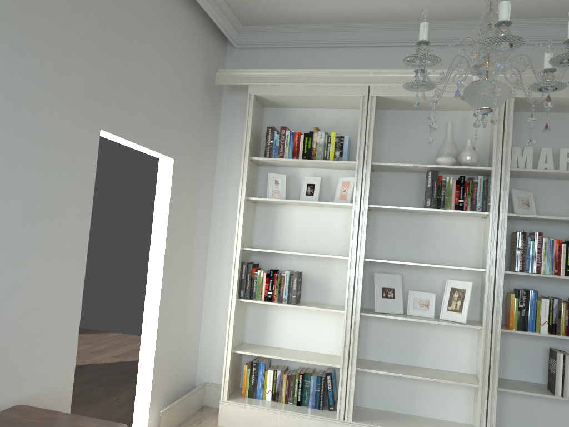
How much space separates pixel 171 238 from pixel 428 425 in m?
2.36

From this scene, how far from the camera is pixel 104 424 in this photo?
2.01 metres

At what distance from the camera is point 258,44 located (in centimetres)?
438

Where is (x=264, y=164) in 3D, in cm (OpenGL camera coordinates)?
(-17, 42, -424)

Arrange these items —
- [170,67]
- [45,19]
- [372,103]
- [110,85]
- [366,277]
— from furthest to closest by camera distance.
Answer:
[366,277] > [372,103] > [170,67] > [110,85] > [45,19]

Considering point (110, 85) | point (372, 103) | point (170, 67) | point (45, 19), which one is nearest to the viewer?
point (45, 19)

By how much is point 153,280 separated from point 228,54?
2.17 metres

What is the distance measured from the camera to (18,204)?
2198mm

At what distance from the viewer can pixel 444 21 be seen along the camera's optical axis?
396 cm

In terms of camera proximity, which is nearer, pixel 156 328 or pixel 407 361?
pixel 156 328

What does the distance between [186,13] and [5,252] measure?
7.54 feet

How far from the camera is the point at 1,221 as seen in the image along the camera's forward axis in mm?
2115

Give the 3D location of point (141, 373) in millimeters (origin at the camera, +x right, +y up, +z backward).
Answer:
(-1024, -1152, -3542)

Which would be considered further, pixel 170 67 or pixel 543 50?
pixel 543 50

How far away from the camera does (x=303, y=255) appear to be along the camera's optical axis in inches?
164

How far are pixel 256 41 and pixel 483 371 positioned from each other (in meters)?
3.23

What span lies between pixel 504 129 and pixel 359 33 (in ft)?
4.83

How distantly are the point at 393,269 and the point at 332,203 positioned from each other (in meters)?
0.76

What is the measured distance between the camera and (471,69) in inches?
67.8

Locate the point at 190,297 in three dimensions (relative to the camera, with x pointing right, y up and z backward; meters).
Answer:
(-0.77, -0.70, -4.07)

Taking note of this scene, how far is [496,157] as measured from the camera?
3515 mm

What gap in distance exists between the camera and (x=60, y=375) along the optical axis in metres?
2.55

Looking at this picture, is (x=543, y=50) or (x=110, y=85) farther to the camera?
(x=543, y=50)
